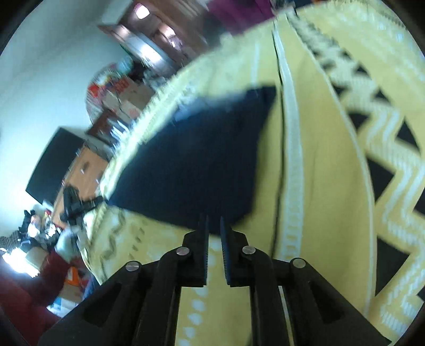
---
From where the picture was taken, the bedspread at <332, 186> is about eleven centimetres away.
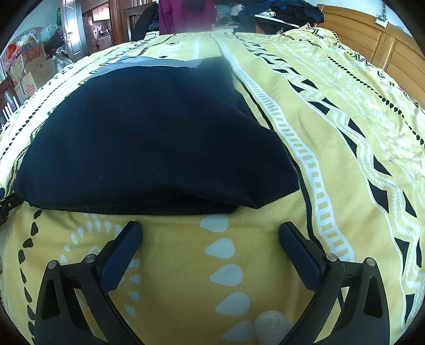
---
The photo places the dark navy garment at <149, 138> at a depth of nine centimetres.
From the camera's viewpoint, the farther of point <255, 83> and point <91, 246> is point <255, 83>.
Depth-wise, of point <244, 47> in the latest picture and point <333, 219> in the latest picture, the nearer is point <333, 219> in the latest picture.
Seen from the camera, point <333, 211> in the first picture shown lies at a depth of ten centimetres.
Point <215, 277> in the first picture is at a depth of fourteen centimetres.
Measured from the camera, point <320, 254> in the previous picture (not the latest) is nine centimetres away.
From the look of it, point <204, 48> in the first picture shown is one hundred fifty-four centimetres from the camera.
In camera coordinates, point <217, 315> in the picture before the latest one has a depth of twelve centimetres.
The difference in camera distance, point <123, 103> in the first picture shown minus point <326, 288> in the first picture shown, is one hundred forty-nine centimetres.
